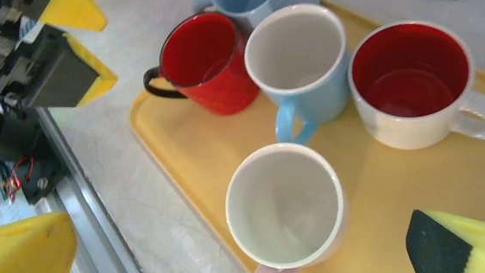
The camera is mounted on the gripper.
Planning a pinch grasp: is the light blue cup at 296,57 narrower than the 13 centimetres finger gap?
yes
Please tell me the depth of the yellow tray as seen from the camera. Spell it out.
twenty-eight centimetres
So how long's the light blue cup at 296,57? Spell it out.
eleven centimetres
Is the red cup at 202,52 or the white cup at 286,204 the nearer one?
the white cup
